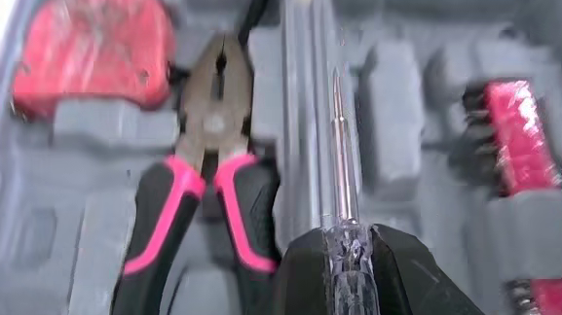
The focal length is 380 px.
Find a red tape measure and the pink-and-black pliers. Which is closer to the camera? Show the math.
Red tape measure: at (92, 35), depth: about 15.3 cm
Pink-and-black pliers: at (179, 190), depth: about 12.8 cm
Compare the depths: 12.8 < 15.3
Closer: pink-and-black pliers
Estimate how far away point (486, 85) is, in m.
0.147
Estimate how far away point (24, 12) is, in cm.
16.2
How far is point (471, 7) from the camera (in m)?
0.168
